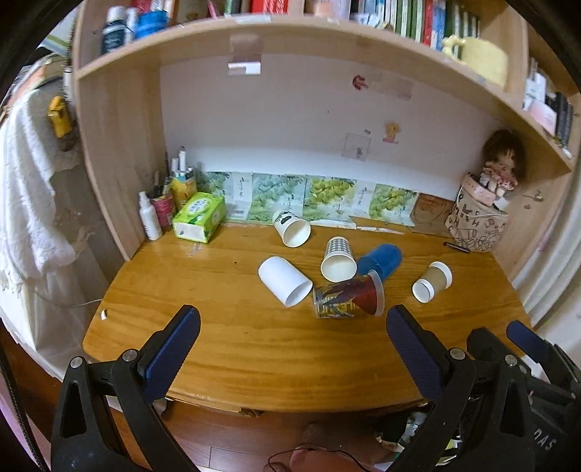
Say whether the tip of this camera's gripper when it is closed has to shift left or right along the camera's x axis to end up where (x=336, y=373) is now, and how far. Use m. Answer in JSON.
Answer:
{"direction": "right", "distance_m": 0.072}

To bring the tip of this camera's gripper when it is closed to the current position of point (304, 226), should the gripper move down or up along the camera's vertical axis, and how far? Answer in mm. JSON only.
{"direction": "up", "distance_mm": 75}

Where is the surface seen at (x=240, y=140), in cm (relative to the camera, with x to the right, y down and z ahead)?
(-13.5, -27.4, 53.6)

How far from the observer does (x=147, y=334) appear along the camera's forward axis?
315mm

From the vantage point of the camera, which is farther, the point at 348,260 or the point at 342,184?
the point at 342,184

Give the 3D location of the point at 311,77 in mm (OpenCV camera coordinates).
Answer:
(47, -397, 423)

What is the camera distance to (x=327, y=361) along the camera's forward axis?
1.052ft

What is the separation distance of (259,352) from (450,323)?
39.7 cm

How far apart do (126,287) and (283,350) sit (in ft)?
1.171

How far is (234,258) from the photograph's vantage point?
0.478 metres

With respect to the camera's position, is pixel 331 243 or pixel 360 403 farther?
pixel 331 243

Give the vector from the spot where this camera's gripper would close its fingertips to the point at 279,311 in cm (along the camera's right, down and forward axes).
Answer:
(-2.1, 8.7, 25.6)

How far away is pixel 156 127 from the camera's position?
461mm

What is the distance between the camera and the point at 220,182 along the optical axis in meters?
0.618

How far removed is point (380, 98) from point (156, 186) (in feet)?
1.946

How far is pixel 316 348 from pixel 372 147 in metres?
0.507

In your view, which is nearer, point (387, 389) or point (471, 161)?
point (387, 389)

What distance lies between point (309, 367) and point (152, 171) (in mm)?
584

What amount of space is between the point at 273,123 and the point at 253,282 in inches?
15.32

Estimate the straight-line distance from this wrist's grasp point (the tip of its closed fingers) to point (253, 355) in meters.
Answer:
0.245

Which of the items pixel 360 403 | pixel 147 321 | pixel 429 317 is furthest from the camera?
pixel 429 317

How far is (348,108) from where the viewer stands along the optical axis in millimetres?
470

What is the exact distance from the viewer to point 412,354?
0.240ft

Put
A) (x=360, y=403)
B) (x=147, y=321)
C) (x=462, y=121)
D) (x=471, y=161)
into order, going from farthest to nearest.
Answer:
(x=471, y=161)
(x=462, y=121)
(x=147, y=321)
(x=360, y=403)

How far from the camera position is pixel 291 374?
0.988ft

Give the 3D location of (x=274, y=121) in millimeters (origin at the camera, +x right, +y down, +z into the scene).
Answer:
(-42, -310, 503)

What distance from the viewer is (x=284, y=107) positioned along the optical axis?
47.8 cm
